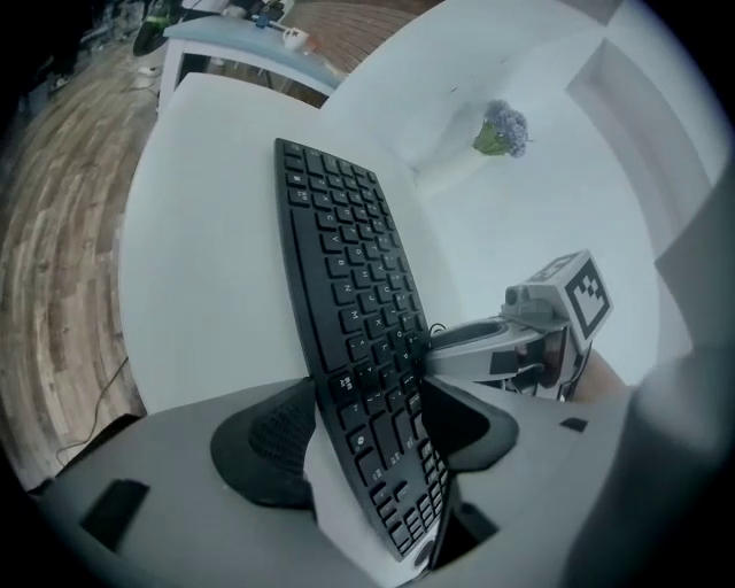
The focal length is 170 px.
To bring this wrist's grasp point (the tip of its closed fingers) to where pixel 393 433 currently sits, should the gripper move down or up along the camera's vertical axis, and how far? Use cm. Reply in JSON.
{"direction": "down", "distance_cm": 5.3}

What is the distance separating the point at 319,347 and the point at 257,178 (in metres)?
0.13

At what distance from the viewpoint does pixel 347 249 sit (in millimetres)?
135

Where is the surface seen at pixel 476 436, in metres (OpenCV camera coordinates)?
(0.036, 0.047, 0.042)

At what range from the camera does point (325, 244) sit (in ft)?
0.41

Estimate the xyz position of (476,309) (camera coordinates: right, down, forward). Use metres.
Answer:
(0.283, 0.040, 0.404)

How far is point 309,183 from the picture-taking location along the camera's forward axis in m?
0.12

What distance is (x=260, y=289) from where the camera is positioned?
8.6cm

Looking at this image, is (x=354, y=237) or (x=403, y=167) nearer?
(x=354, y=237)

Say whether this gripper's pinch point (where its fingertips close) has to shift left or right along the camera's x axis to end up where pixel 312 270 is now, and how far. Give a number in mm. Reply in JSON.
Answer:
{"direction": "left", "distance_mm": 42}

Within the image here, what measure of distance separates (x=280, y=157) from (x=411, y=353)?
0.660 feet

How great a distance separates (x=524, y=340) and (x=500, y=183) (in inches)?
16.03

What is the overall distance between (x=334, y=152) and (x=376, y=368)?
0.847ft

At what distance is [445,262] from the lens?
0.34m

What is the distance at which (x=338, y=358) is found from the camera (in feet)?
0.34

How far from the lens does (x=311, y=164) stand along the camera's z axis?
128 millimetres

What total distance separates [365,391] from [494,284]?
416 millimetres

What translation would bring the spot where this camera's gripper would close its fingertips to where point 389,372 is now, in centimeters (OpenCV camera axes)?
(1.0, 0.6, 1.3)

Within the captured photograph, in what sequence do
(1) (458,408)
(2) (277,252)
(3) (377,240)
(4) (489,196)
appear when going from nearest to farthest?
(1) (458,408)
(2) (277,252)
(3) (377,240)
(4) (489,196)

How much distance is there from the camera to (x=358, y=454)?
10.5 centimetres

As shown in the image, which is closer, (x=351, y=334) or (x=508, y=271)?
(x=351, y=334)

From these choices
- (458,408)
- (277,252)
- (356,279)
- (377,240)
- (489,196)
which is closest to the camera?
(458,408)

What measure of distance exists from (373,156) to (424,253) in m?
0.20

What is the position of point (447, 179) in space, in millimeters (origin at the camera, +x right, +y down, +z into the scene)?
(204, -291, 369)

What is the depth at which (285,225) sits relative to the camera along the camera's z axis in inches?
4.08

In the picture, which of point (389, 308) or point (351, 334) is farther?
point (389, 308)

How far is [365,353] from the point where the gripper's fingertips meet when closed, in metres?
0.02
